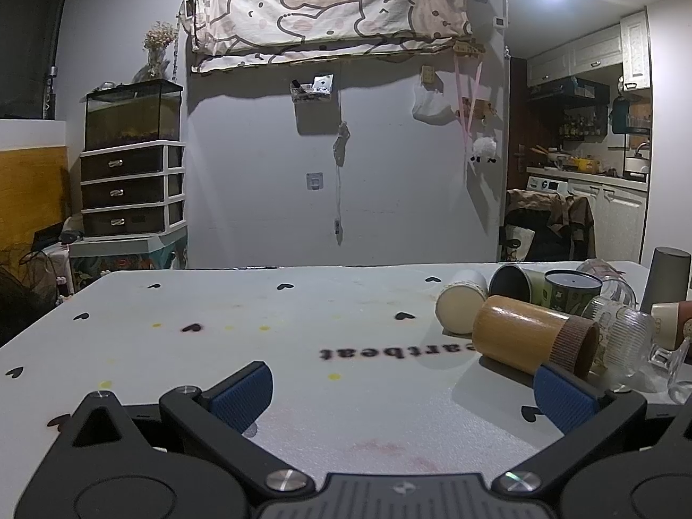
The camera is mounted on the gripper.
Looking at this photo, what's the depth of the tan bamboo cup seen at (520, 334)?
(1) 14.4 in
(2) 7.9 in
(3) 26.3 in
1
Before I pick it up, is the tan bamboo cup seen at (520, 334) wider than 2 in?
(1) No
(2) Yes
2
